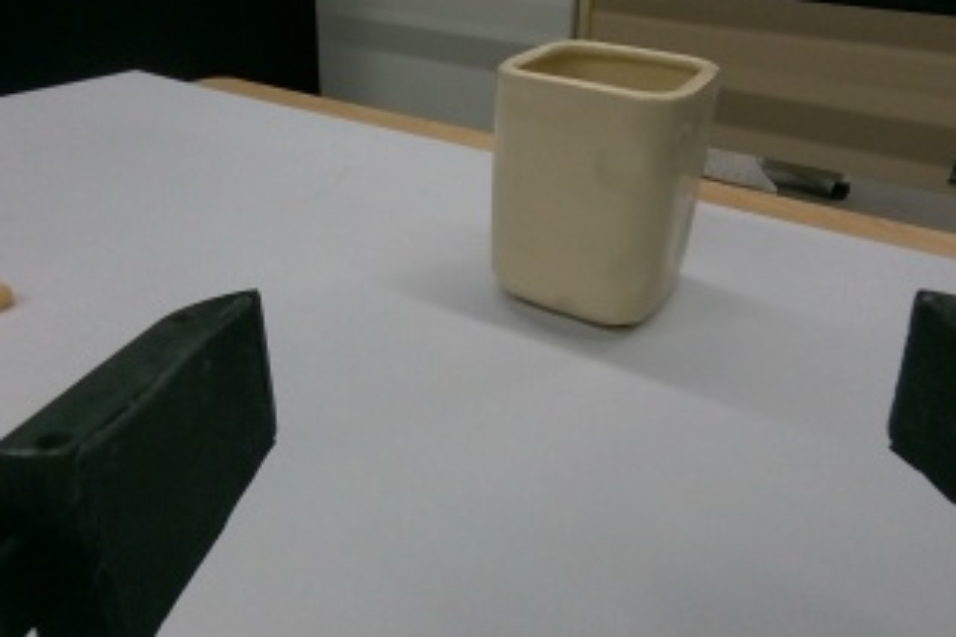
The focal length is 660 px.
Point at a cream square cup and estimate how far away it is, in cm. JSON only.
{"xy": [605, 107], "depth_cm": 24.5}
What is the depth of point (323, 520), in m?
0.200
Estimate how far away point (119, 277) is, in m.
0.317
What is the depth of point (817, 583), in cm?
18.8
